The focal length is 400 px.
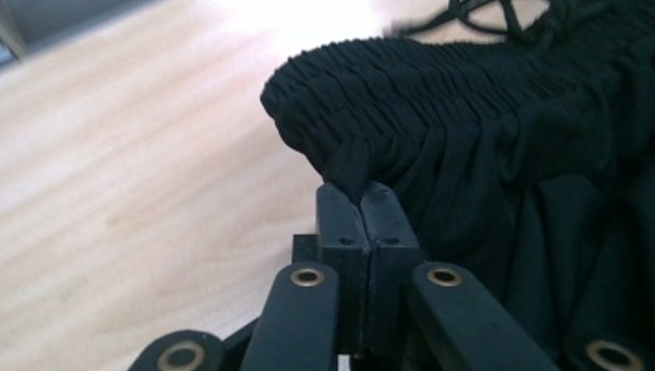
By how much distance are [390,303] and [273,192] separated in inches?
5.88

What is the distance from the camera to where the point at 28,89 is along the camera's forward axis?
0.28m

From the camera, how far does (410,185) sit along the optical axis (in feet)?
0.44

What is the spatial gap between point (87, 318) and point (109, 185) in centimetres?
7.8

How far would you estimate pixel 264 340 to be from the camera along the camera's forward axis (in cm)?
5.6

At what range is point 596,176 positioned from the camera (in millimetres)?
167

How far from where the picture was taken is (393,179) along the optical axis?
5.43 inches

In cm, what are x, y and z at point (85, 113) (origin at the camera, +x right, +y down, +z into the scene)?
(-16.3, -4.8, 26.2)

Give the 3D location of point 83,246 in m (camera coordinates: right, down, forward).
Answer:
(-0.131, 0.033, 0.208)

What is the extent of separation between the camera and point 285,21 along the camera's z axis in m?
0.31

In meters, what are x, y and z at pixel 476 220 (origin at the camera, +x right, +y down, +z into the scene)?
(0.051, 0.012, 0.139)

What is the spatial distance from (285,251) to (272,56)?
0.15 meters

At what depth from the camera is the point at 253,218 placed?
0.21m

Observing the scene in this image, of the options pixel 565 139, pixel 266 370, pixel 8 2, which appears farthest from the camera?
pixel 8 2

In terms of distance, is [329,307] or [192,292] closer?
[329,307]

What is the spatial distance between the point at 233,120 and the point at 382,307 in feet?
0.65

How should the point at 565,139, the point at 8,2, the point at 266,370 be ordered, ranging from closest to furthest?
the point at 266,370, the point at 565,139, the point at 8,2

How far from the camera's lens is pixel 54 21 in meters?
1.31

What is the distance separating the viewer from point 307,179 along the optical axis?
0.736ft

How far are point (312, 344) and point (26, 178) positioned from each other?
25.6 centimetres

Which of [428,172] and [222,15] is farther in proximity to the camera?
[222,15]

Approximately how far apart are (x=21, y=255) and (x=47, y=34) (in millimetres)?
1419
